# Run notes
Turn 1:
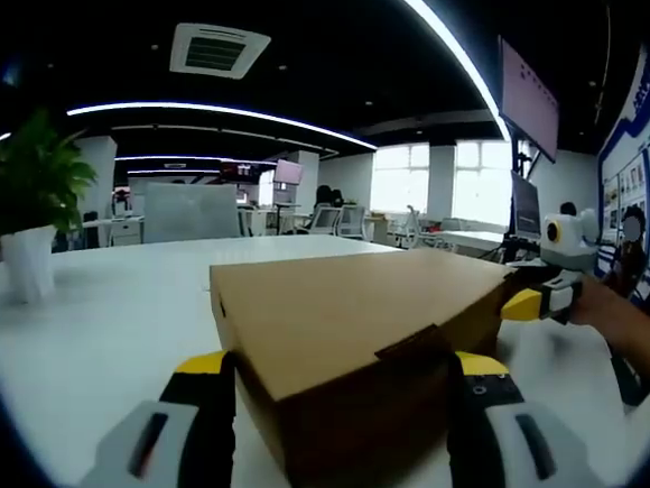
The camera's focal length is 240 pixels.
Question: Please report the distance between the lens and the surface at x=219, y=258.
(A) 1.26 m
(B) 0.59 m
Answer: (B) 0.59 m

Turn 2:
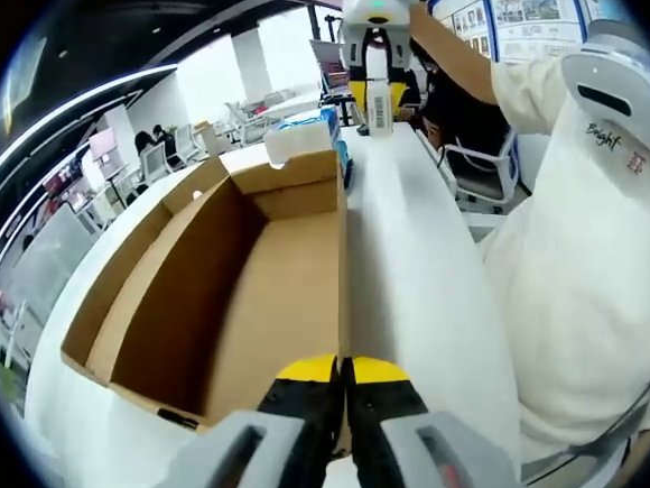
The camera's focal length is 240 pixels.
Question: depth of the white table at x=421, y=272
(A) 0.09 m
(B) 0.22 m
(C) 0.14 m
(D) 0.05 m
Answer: (B) 0.22 m

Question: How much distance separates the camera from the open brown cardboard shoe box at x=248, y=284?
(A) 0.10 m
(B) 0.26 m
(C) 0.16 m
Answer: (B) 0.26 m

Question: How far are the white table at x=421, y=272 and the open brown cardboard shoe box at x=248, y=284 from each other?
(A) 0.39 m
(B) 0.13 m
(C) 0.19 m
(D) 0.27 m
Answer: (C) 0.19 m

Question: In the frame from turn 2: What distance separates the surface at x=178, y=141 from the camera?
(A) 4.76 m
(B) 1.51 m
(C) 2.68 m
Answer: (C) 2.68 m

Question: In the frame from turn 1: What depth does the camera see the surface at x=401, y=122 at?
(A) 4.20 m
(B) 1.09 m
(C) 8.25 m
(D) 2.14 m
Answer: (A) 4.20 m

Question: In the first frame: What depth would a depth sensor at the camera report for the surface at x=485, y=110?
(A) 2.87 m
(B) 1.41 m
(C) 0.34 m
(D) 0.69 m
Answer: (A) 2.87 m

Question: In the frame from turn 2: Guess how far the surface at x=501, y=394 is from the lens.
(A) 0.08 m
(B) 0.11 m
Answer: (B) 0.11 m

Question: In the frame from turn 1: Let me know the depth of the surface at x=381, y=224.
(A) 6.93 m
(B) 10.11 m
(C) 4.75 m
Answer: (C) 4.75 m

